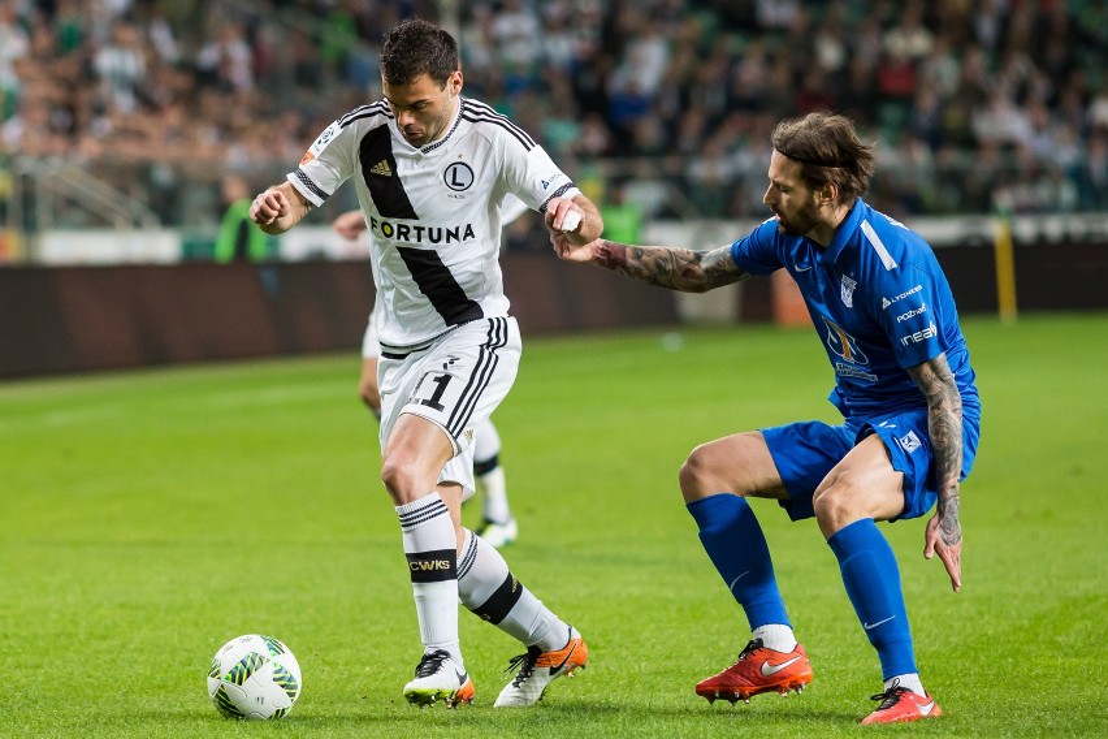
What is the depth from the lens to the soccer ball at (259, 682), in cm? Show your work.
Opposite edges: (206, 678), (301, 678)
Actual size across the view ~ 29.9 cm
Apparent size = 301 - 206 = 95 px
Focal length ~ 3580 px
Depth = focal length * actual size / apparent size = 3580 * 29.9 / 95 = 1126.8 cm
